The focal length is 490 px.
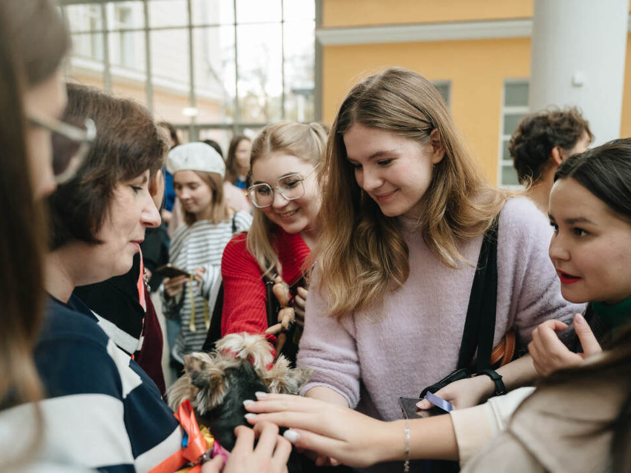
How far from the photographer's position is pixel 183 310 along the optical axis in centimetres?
331

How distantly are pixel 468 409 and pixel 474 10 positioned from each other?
1102 cm

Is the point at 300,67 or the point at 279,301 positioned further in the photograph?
the point at 300,67

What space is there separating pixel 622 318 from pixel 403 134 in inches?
36.6

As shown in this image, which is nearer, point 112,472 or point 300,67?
point 112,472

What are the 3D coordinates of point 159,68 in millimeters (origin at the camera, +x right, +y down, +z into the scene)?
(-4892, -5278, 15500)

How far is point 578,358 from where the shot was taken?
142cm

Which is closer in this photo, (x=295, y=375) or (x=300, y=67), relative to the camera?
(x=295, y=375)

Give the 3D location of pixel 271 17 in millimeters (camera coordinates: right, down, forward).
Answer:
(-1216, -6094, 13655)

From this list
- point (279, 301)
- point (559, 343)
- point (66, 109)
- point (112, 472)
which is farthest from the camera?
point (279, 301)

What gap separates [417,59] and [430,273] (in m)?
9.97

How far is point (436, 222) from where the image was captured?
179 centimetres

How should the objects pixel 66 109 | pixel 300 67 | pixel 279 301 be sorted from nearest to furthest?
pixel 66 109 < pixel 279 301 < pixel 300 67

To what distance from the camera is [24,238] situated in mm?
666

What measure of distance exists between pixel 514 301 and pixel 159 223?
1.22 metres

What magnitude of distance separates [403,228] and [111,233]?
113 cm

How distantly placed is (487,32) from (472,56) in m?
0.55

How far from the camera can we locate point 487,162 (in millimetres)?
10919

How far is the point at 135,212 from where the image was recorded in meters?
1.24

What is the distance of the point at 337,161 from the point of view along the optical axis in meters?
1.99

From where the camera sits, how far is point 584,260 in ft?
4.85

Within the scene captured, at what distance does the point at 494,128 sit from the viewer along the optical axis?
10.9 m

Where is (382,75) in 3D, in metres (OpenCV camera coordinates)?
(0.25, -0.61, 1.85)
